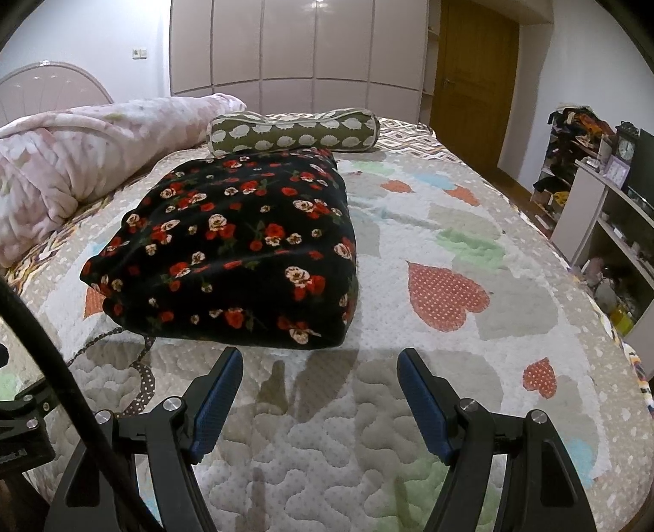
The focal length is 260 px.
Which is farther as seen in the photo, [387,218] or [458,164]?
[458,164]

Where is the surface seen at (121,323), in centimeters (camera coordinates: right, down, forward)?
(-18.3, 4.8, 17.7)

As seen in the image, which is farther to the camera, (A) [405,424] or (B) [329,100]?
(B) [329,100]

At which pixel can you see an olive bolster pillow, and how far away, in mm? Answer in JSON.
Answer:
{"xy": [295, 132], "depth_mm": 548}

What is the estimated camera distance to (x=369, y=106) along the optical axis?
1.824 metres

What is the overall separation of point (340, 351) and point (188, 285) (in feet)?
0.390

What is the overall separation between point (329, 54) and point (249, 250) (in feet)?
6.968

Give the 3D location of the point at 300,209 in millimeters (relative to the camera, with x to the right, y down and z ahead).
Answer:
(-21, -45, 207)

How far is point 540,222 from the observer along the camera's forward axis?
5.458 feet

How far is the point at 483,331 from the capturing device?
0.207 meters

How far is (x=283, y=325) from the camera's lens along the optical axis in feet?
0.586

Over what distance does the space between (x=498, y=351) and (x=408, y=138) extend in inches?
36.14

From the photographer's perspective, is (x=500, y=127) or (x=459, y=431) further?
(x=500, y=127)

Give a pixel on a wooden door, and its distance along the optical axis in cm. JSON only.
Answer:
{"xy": [470, 80], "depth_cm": 197.3}

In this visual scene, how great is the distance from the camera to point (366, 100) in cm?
179.2

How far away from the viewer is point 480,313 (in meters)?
0.223

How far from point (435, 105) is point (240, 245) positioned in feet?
9.489

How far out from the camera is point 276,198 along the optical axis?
212 millimetres

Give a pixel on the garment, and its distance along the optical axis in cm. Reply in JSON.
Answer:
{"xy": [239, 247], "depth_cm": 18.4}

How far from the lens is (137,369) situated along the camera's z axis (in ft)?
0.519

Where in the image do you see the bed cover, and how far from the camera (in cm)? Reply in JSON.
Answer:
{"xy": [381, 421], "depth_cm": 14.7}
